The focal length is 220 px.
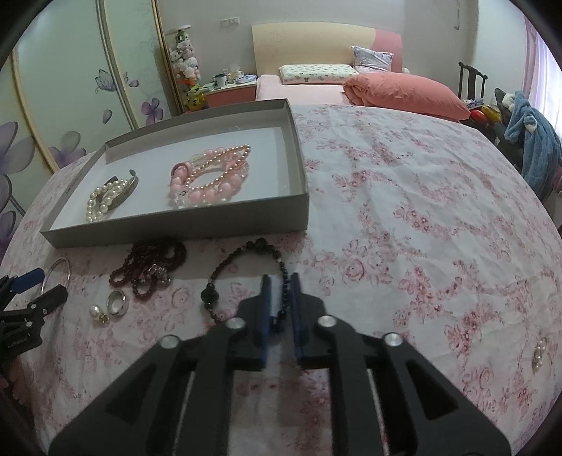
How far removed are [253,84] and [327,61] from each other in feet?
2.550

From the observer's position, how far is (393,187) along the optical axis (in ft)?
0.590

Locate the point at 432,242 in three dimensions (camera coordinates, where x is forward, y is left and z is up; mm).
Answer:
(138, -119, -10)

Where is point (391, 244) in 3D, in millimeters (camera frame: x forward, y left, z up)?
(141, -80, -11)

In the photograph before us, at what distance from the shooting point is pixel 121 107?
1.031 metres

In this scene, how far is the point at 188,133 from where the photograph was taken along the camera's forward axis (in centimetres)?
27.6

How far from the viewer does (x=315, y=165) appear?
0.207 metres

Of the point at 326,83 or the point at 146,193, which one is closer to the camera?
the point at 146,193

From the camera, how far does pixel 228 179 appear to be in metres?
0.183

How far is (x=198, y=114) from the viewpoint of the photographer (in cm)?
26.7

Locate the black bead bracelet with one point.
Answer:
[245,276]

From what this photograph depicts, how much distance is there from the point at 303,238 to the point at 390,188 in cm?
10.0

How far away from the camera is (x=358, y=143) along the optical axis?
232 millimetres

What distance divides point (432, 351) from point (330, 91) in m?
1.598

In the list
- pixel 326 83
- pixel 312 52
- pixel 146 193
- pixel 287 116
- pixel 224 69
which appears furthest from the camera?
pixel 224 69

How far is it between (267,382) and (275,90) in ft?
5.361

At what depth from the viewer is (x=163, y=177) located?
8.59 inches

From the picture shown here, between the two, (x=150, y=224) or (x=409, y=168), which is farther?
(x=409, y=168)
